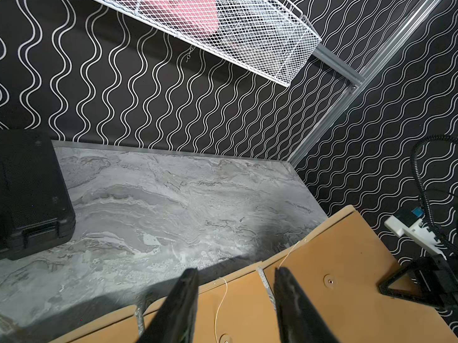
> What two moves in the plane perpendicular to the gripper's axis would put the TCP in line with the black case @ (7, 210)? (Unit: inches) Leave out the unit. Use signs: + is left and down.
[11.3, 3.2]
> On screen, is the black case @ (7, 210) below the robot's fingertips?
no
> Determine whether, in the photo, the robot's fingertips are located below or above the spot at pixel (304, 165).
below
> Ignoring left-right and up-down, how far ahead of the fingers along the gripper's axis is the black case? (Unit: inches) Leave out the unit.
5.7
